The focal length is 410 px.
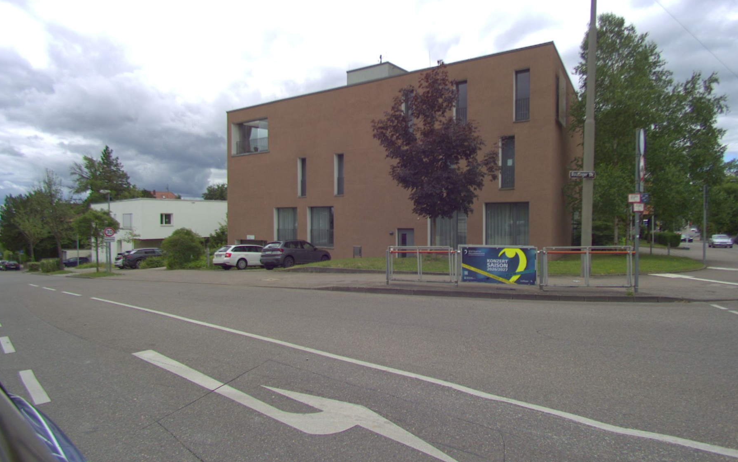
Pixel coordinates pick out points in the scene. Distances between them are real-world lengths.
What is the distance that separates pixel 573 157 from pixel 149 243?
4823 centimetres

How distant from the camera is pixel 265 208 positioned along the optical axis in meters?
29.4

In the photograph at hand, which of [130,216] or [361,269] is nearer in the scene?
[361,269]

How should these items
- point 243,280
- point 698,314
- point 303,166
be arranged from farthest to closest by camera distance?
point 303,166 > point 243,280 > point 698,314

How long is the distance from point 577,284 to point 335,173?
17678mm

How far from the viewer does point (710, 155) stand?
18.0 metres

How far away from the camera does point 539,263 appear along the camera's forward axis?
9.86m

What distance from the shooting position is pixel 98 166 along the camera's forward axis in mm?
75538

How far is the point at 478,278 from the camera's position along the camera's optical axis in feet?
34.3

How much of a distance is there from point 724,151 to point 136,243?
47.9 meters

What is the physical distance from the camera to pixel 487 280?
1038 cm

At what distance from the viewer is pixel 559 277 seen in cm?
1245

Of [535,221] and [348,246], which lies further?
[348,246]

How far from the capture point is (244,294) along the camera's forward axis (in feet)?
41.3

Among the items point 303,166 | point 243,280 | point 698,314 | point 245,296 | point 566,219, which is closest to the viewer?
point 698,314

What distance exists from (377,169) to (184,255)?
15.5m

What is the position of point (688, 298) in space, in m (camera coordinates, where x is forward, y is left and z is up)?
(8.83, -6.90, -1.41)

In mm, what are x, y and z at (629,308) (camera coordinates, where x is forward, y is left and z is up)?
(8098, -5153, -1483)

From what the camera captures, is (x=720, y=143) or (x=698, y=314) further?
(x=720, y=143)

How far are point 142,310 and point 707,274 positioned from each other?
16.5 m

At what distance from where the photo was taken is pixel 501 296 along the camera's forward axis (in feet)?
31.9

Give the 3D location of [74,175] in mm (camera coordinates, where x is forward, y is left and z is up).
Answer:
(73016, 52158, 9530)

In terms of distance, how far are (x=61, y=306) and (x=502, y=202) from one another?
18.0 meters
